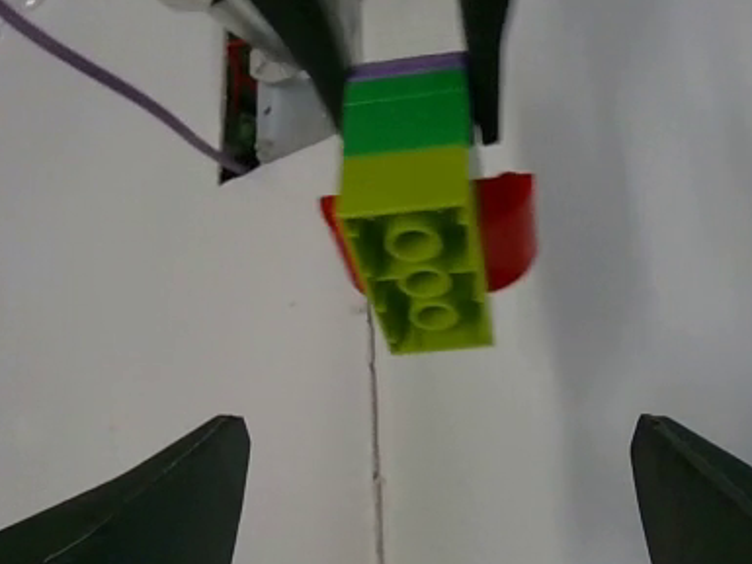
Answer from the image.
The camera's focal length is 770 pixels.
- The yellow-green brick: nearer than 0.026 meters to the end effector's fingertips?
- no
